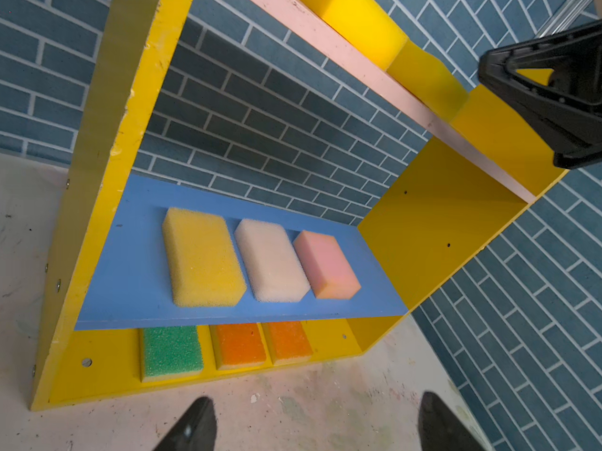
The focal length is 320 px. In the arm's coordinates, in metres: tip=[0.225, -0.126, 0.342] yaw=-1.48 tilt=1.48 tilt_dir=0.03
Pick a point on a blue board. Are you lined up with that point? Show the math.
Blue board: at (126, 286)
Going straight down, the gripper lands: below the picture
Offset right in the picture ~ -0.077 m
Offset up in the picture ~ 0.174 m
Picture right, in the arm's axes = (cos(yaw), sin(yaw)) = (cos(-1.48), sin(-1.48)) = (0.091, -0.996)
Picture up, in the arm's axes = (-sin(yaw), cos(yaw)) = (0.996, 0.091)
Move = offset right * picture right + offset up * picture up = -0.077 * (0.091, -0.996) + 0.174 * (0.996, 0.091) = (0.166, 0.093) m
Target = tip + move = (0.225, -0.126) + (0.166, 0.093) = (0.391, -0.033) m
Distance to move = sqrt(0.166**2 + 0.093**2) = 0.190 m
Lined up (within 0.02 m)? 0.190 >= 0.02, so no
